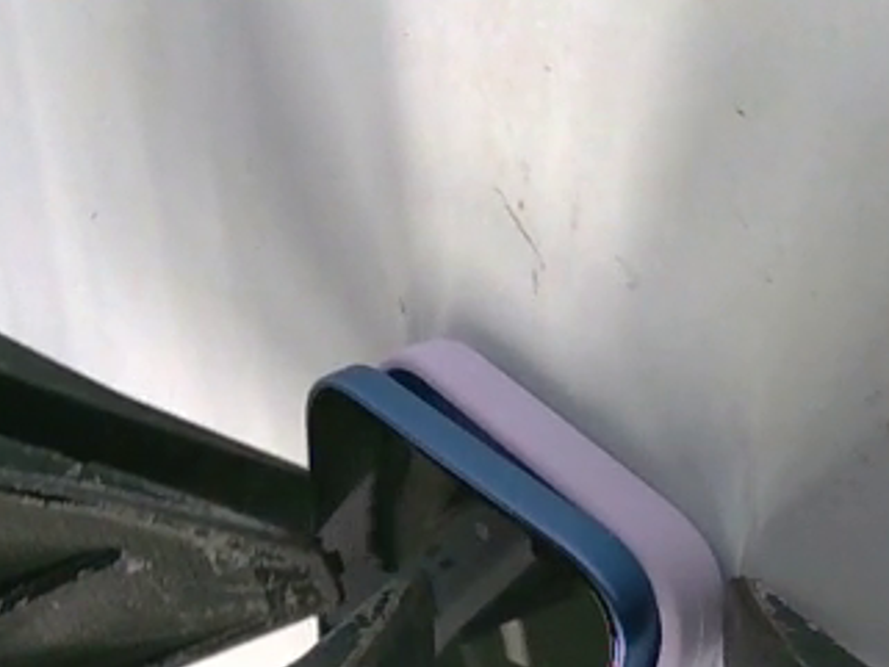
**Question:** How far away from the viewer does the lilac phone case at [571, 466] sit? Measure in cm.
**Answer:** 16.2

